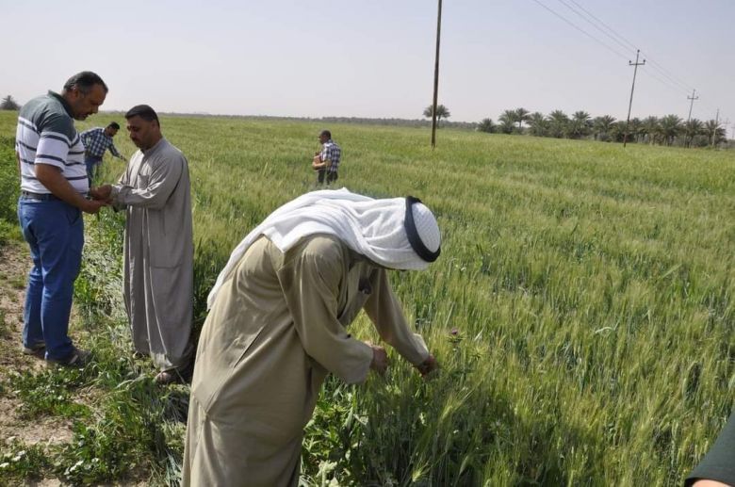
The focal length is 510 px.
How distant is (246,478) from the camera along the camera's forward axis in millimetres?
1710

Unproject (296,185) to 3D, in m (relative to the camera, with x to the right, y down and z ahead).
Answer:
(-1.28, -1.05, 9.10)

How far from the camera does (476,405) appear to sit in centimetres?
195

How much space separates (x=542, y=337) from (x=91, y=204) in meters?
2.77

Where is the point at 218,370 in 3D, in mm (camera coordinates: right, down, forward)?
(-502, 428, 1701)

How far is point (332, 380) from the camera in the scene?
247cm

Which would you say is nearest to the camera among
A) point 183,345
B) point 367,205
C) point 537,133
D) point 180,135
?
point 367,205

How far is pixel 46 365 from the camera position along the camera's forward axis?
3.29 meters

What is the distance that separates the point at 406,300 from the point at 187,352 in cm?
142

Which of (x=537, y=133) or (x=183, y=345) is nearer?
(x=183, y=345)

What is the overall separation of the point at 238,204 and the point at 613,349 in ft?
14.8

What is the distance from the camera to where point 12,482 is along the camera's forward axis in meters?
2.32

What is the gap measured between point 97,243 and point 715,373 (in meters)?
5.27

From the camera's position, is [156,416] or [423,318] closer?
[156,416]

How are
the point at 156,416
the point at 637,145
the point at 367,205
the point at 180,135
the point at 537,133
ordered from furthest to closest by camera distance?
the point at 537,133, the point at 637,145, the point at 180,135, the point at 156,416, the point at 367,205

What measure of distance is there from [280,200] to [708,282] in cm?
460

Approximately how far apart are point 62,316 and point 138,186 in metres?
0.97

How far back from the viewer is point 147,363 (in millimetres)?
3271

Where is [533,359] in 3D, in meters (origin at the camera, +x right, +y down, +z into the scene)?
(0.79, 0.55, 2.39)

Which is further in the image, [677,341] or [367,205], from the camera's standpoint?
[677,341]

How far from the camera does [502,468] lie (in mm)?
1507

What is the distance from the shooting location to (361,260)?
1.62m

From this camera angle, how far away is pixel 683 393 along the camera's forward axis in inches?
84.1
